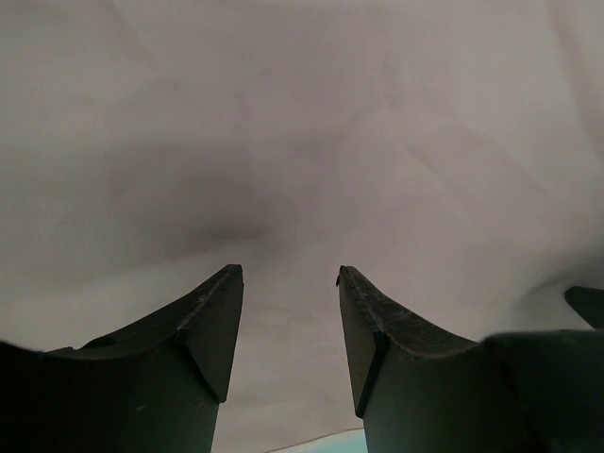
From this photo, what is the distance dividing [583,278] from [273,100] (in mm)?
289

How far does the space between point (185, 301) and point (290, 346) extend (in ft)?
0.389

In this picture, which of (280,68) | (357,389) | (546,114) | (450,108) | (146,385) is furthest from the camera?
(546,114)

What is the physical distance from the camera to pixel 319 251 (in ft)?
0.631

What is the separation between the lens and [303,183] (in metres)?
0.175

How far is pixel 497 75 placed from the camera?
19.1 centimetres

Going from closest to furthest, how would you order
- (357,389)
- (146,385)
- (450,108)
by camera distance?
(146,385) → (357,389) → (450,108)

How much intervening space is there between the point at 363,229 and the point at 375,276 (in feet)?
0.105

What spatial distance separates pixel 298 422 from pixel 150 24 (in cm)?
22.9

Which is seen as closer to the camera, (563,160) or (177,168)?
(177,168)

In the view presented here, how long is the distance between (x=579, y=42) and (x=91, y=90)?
0.246m

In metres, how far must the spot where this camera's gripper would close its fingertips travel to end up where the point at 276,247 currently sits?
0.035

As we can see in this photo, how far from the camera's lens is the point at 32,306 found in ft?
0.499

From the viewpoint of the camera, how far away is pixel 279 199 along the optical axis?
6.83 inches

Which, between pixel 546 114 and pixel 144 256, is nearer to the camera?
pixel 144 256

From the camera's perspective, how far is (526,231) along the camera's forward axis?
24.6 cm

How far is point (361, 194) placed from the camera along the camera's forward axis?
18.9cm

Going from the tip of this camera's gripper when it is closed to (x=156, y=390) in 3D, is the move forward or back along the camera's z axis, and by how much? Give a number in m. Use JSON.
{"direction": "back", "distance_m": 0.084}

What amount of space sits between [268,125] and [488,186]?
0.140m

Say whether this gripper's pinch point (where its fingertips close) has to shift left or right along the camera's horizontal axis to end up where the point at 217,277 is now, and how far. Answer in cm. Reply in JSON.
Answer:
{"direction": "left", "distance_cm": 2.4}

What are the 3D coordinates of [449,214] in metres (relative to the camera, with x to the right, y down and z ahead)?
(0.085, -0.010, 0.216)

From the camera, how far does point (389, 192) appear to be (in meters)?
0.194

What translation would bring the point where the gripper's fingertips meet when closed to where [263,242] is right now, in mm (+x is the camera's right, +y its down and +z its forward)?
(-14, -11, 29)

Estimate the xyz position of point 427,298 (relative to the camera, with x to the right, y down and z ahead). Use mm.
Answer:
(78, 43, 235)

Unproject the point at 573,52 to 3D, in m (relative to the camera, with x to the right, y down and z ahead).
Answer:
(0.150, -0.100, 0.204)

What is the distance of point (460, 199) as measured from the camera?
0.214 m
